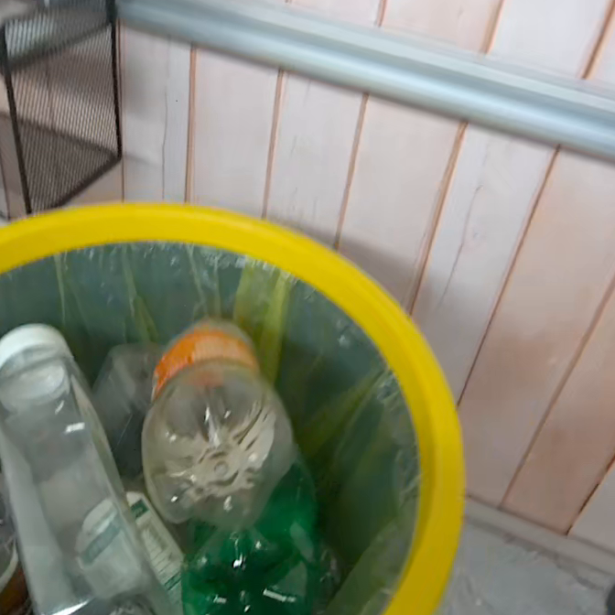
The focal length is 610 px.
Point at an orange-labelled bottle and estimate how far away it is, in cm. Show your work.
Location: (213, 430)
Opposite edges: (142, 427), (291, 424)
Size in pixels = √((291 − 142)² + (427 − 424)²) = 149 px
True size ≈ 6.8 cm
Depth = focal length × true size / size in pixels = 610 × 6.8 / 149 = 27.8 cm
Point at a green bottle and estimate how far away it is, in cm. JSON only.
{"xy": [261, 571], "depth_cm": 27.7}
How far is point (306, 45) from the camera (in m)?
0.413
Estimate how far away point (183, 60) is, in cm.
49.2
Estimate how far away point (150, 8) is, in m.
0.436
